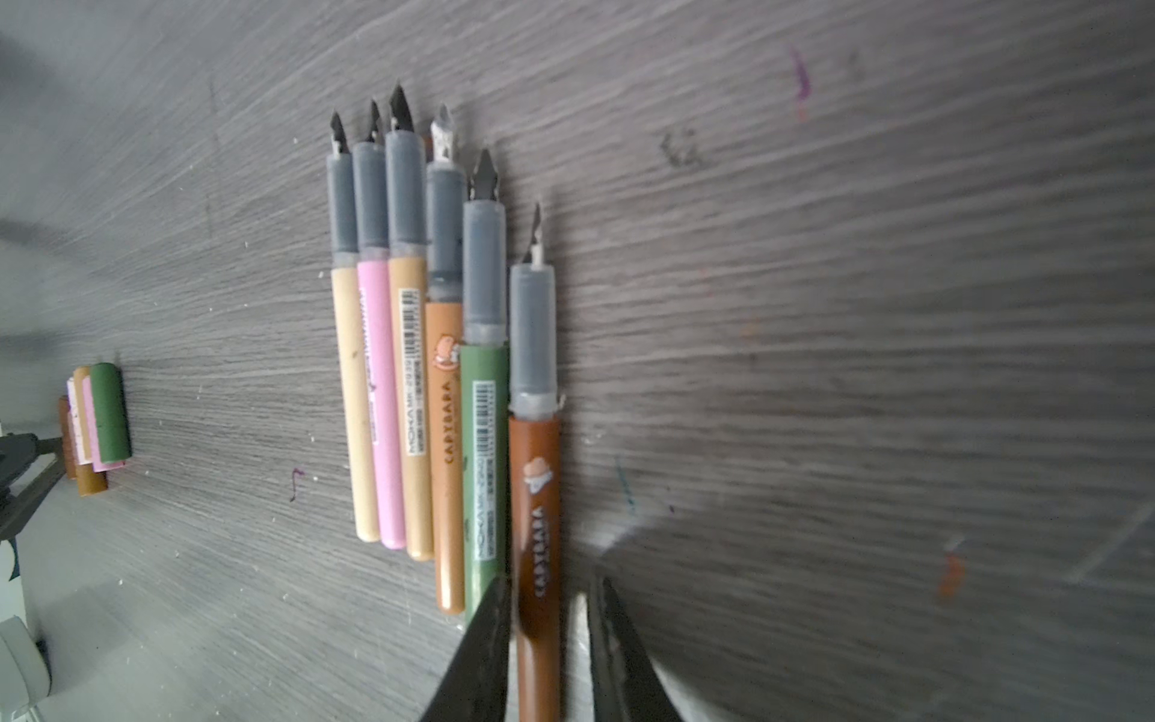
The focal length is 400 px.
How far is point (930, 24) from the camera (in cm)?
6.2
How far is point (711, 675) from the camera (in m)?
0.08
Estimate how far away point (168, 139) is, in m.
0.20
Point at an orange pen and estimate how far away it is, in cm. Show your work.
Location: (535, 427)
Opposite edges: (509, 464), (559, 463)
Size in the image = √((559 - 509)² + (464 - 463)²) = 50 px
True size ≈ 1.1 cm
Distance from the camera = focal length × true size / size in the image = 400 × 1.1 / 50 = 8.8 cm
